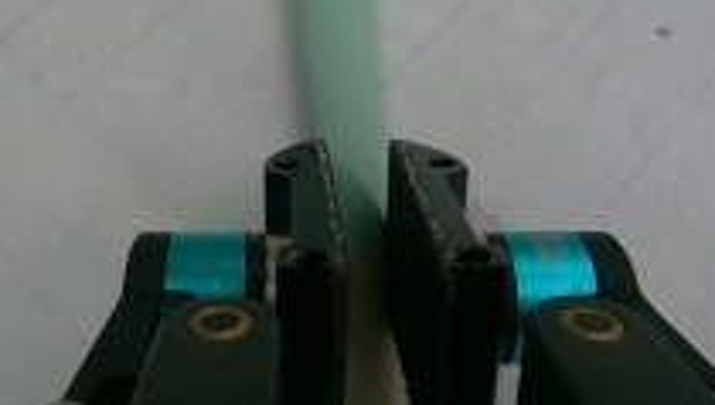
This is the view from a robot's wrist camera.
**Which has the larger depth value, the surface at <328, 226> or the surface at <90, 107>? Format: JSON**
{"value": "surface at <90, 107>"}

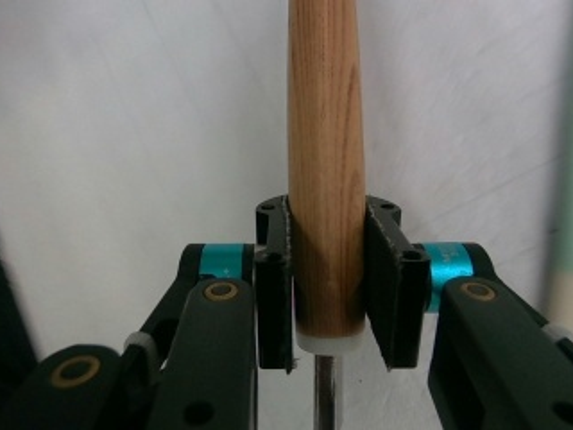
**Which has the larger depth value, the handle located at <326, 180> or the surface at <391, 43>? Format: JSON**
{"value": "surface at <391, 43>"}

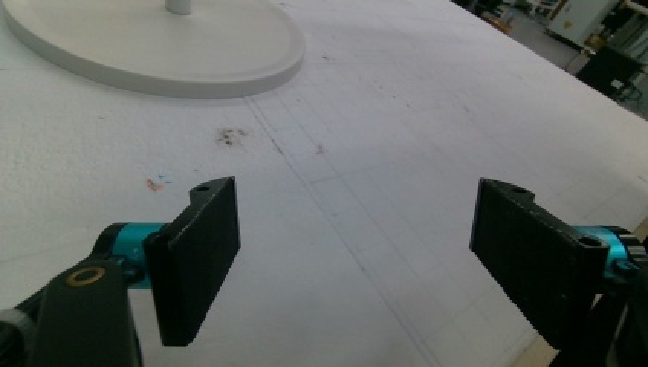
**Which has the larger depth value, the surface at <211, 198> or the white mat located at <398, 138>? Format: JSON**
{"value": "white mat located at <398, 138>"}

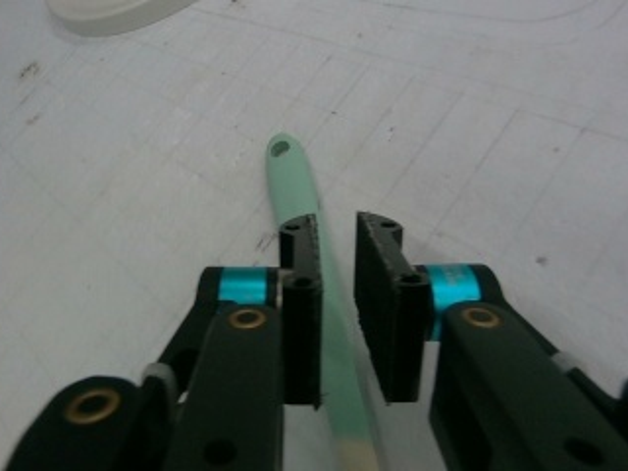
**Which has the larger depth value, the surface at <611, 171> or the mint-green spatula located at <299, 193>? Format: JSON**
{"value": "mint-green spatula located at <299, 193>"}

